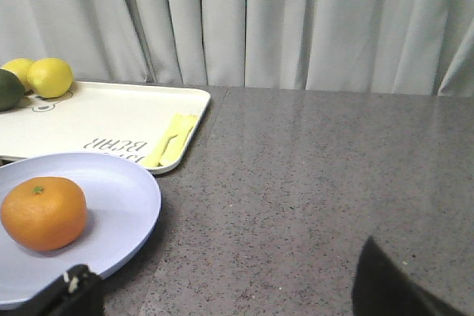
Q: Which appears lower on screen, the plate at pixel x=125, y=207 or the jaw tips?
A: The jaw tips.
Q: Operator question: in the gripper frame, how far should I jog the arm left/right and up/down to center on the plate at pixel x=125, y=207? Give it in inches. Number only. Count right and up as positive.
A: (-4.2, -4.2)
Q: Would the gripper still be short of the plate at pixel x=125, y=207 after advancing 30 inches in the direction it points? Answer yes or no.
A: No.
